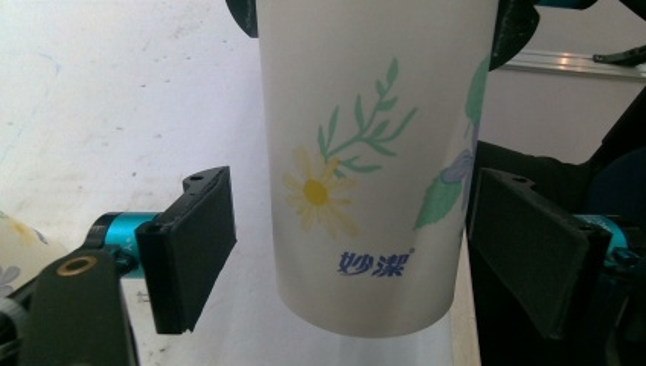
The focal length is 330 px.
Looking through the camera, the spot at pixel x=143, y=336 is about 16.8 centimetres away.
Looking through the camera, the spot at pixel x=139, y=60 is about 27.2 centimetres away.
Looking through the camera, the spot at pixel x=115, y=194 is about 21.0 centimetres away.
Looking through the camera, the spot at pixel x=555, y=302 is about 7.0 centimetres away.
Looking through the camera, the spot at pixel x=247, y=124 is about 23.2 centimetres away.
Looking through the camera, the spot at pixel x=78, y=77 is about 26.7 centimetres away.
